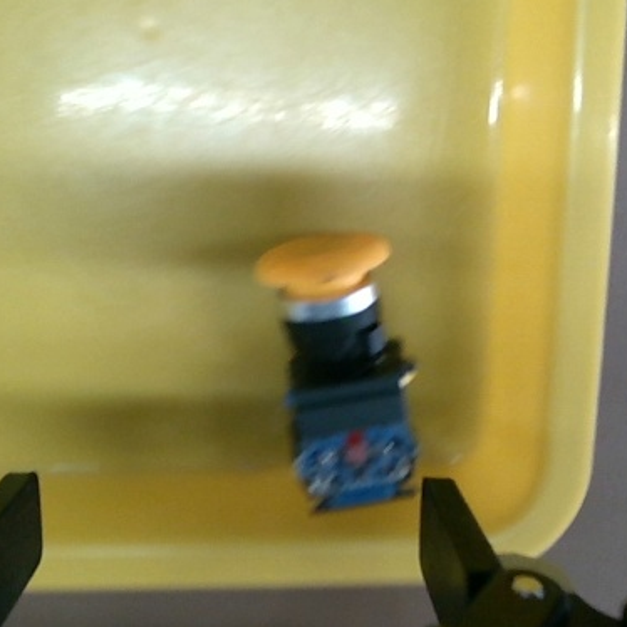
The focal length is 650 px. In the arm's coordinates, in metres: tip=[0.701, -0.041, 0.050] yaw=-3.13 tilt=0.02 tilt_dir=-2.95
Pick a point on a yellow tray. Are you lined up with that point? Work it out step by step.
Yellow tray: at (49, 88)
Where the gripper would land: (241, 418)
Offset right in the image ≈ -0.057 m
Offset up in the image ≈ 0.108 m
Image right, in the arm's axes = (cos(yaw), sin(yaw)) = (cos(-3.13), sin(-3.13)) = (-1.000, -0.012)
Image up, in the arm's axes = (-sin(yaw), cos(yaw)) = (0.012, -1.000)
Move = offset right × image right + offset up × image up = -0.057 × (-1.000, -0.012) + 0.108 × (0.012, -1.000) = (0.058, -0.107) m
Target = tip + move = (0.701, -0.041) + (0.058, -0.107) = (0.759, -0.148) m
Distance to move = √(0.058² + (-0.107)²) = 0.122 m
Lined up (within 0.02 m)? 0.122 ≥ 0.02, so no
